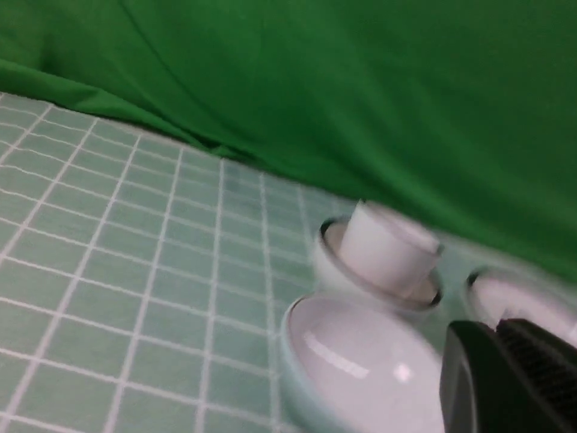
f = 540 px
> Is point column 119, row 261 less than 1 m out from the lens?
Yep
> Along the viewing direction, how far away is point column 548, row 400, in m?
About 0.088 m
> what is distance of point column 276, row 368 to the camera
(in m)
About 0.367 m
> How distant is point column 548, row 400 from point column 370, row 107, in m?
About 0.589 m
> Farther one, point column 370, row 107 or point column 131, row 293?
Point column 370, row 107
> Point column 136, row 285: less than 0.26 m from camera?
Nope
